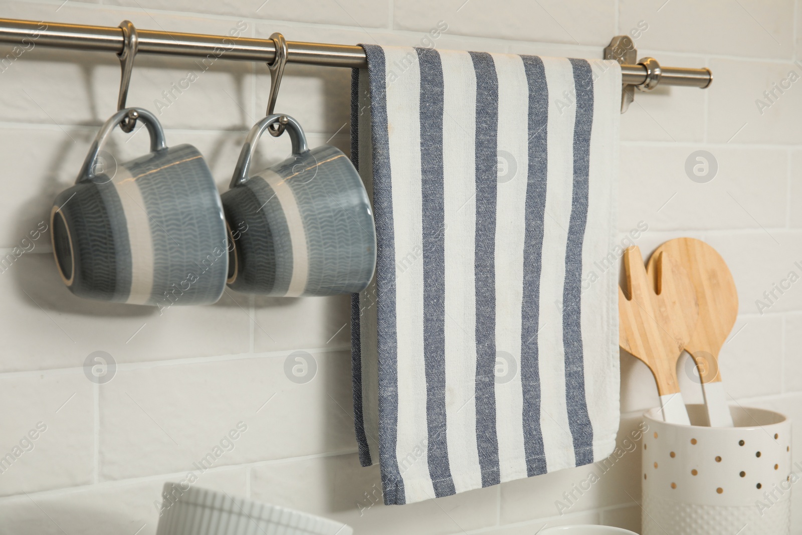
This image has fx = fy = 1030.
the striped kitchen towel vs the ceramic mug located at column 142, row 225 closest ... the ceramic mug
depth to the wooden spatula located at column 708, row 316 ... 0.85 meters
the mug handle located at column 108, row 130 camera depth ... 0.62 meters
farther item, point column 134, row 183 vs point column 201, row 368 ... point column 201, row 368
the s-hook located at column 127, row 72 depth ... 0.64 meters
point column 613, row 86 camera range ... 0.76 meters
